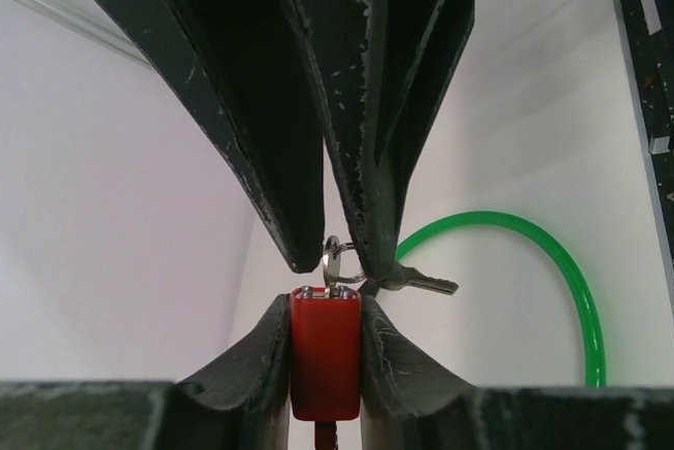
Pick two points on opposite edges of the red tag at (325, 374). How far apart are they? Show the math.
True size ≈ 3.0 cm
Opposite edges: (325, 297), (325, 420)
Apparent size = 420 - 297 = 123 px
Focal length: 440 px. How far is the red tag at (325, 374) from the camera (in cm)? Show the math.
Depth = focal length · true size / apparent size = 440 · 3.0 / 123 = 10.7 cm
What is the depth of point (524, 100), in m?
0.423
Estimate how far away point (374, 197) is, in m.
0.105
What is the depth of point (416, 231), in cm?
47.1
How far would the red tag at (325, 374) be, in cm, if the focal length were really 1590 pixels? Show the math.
Depth = focal length · true size / apparent size = 1590 · 3.0 / 123 = 38.8 cm
